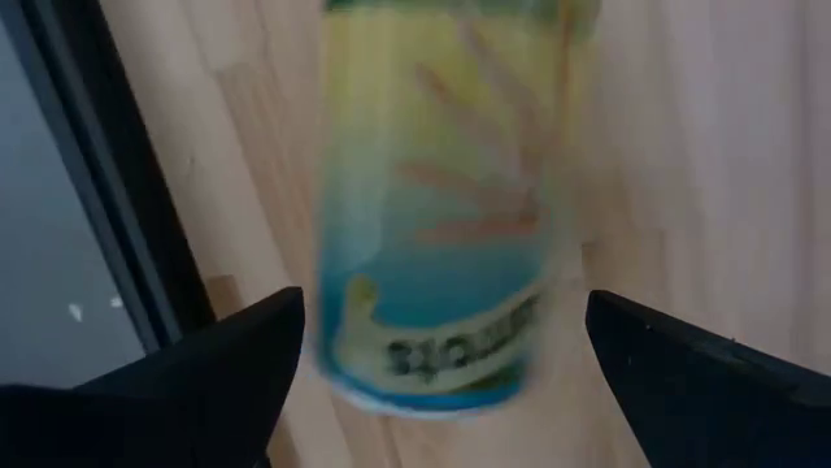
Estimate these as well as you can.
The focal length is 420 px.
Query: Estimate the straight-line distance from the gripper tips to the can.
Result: 0.7 in
